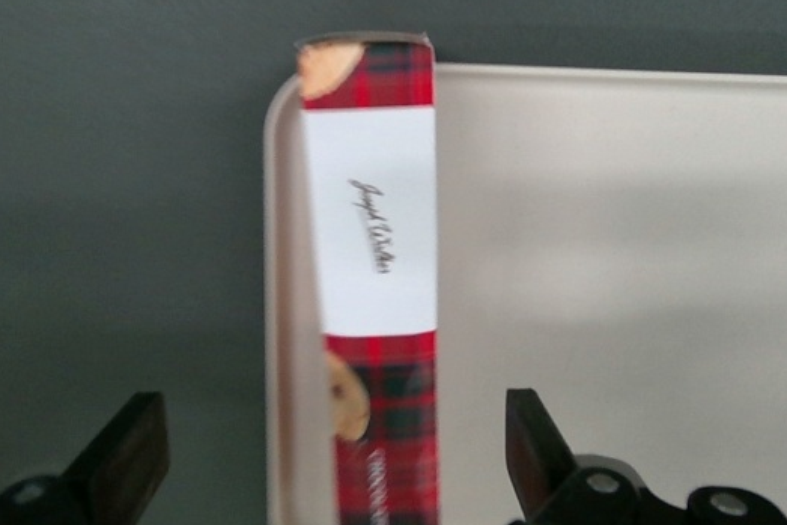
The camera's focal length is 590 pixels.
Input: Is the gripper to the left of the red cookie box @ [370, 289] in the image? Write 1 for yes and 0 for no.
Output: 1
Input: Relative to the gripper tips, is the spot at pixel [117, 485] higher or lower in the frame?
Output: Lower.
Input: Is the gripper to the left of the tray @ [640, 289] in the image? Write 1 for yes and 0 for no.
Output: 1
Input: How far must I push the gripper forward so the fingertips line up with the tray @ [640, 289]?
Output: Roughly 9 cm.
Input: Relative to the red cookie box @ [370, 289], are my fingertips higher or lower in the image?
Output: Lower.
